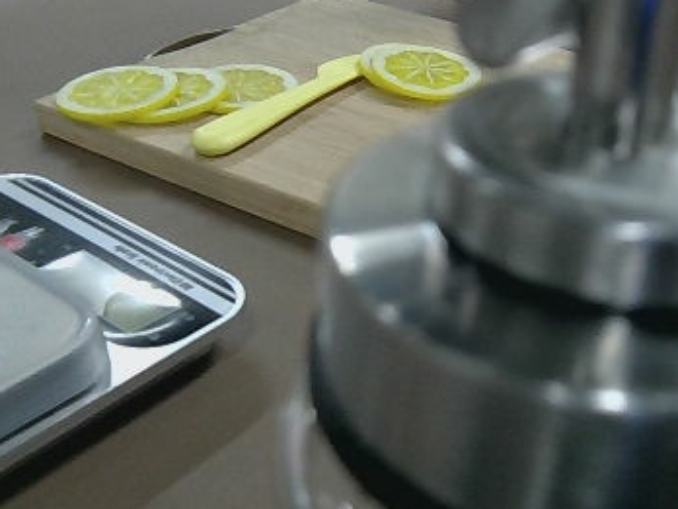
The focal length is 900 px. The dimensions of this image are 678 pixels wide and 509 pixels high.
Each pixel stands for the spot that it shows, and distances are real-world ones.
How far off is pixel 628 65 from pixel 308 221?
22.7 cm

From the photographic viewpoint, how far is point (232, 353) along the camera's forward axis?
0.322 m

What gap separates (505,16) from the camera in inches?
5.95

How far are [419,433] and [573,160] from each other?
65 millimetres

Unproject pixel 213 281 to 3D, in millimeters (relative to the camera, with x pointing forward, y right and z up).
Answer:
(322, -43, -10)

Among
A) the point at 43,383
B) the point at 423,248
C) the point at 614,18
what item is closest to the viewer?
the point at 614,18

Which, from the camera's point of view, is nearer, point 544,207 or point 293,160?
point 544,207

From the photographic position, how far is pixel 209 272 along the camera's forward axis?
0.328 metres

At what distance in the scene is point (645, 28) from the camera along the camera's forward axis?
0.530ft

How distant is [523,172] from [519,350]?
0.036 metres

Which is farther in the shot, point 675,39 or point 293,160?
point 293,160

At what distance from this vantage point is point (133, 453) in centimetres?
28.3

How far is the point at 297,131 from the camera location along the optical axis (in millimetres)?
436

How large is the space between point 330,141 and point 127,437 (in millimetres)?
187

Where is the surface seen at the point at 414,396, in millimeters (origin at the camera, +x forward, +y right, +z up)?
(184, 15, -29)

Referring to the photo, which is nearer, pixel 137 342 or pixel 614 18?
pixel 614 18

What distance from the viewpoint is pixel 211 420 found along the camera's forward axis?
0.293m

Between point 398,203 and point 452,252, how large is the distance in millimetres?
32

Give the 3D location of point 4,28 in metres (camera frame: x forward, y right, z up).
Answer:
(0.614, -0.213, 0.145)

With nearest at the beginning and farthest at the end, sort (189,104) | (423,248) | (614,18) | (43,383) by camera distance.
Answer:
(614,18) < (423,248) < (43,383) < (189,104)

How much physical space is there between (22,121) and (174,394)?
24.3 centimetres

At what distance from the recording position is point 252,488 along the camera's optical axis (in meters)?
0.268

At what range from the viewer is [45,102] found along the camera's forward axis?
1.525 ft
